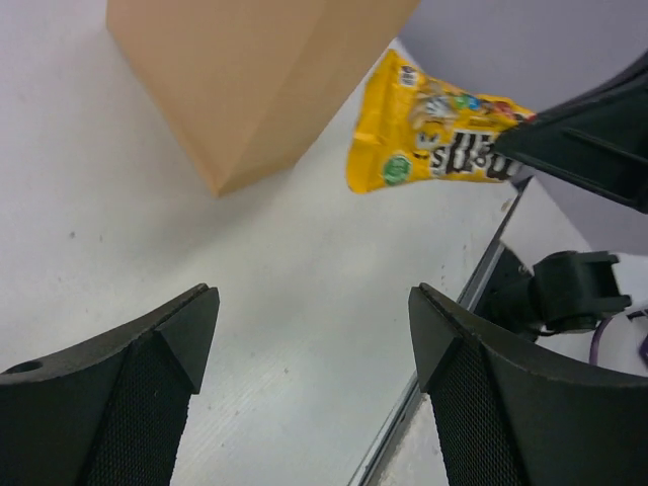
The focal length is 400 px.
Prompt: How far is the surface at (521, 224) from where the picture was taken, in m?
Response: Relative to the camera, the surface at (521, 224) sits at a depth of 0.648 m.

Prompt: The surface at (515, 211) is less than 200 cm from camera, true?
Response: Yes

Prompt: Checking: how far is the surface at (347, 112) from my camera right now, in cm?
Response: The z-distance from the camera to the surface at (347, 112) is 52.9 cm.

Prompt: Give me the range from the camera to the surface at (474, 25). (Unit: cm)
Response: Along the camera's viewing axis, the surface at (474, 25) is 62.3 cm out.

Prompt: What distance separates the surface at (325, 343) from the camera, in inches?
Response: From where the picture was taken, the surface at (325, 343) is about 15.7 in away.

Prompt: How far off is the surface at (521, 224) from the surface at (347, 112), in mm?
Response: The straight-line distance between the surface at (347, 112) and the surface at (521, 224) is 347 mm.

